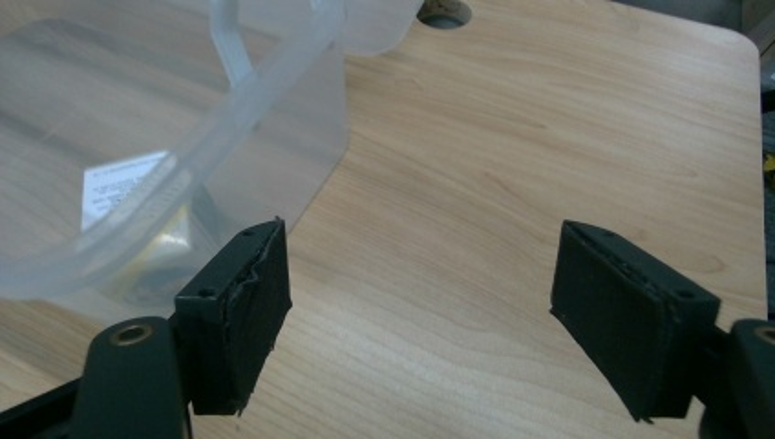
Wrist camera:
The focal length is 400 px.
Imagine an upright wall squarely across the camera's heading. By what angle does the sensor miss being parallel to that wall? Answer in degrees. 59 degrees
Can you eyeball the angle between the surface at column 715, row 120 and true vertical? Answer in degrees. 90 degrees
